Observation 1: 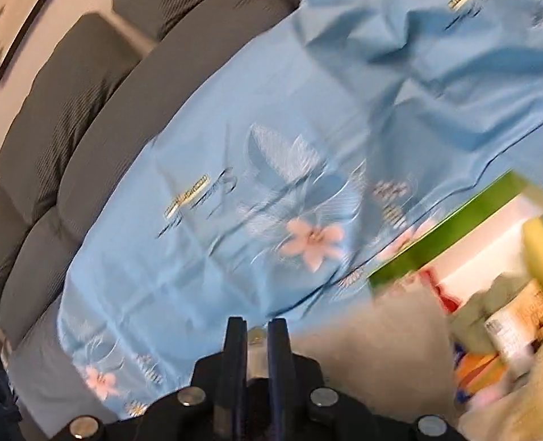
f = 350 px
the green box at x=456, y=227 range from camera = 325 millimetres
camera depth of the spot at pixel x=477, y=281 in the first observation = 318 millimetres
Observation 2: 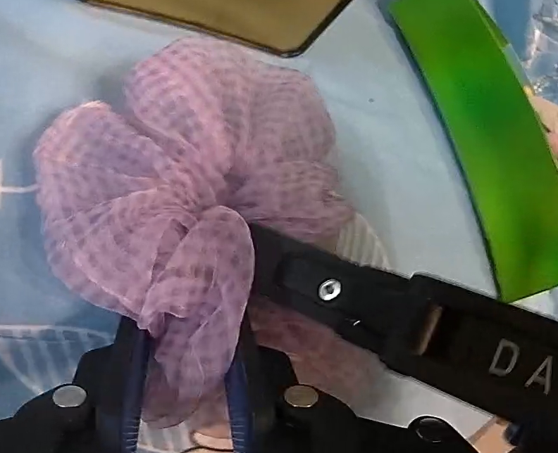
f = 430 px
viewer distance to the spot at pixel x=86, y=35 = 147 millimetres
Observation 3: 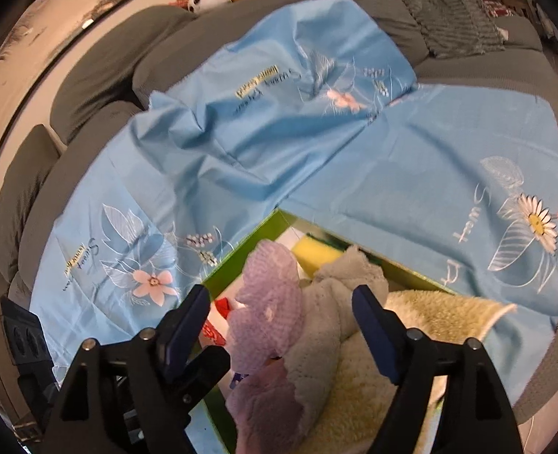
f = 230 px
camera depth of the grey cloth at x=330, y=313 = 137 millimetres
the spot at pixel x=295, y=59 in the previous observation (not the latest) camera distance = 226 millimetres
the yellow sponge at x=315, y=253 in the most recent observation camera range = 215 millimetres
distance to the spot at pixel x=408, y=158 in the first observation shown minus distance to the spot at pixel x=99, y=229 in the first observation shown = -150 millimetres
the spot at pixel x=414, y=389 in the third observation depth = 44 millimetres
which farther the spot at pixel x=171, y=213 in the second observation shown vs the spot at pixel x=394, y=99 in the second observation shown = The spot at pixel x=394, y=99 in the second observation shown
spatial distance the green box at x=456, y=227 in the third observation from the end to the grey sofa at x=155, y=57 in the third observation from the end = 616 millimetres
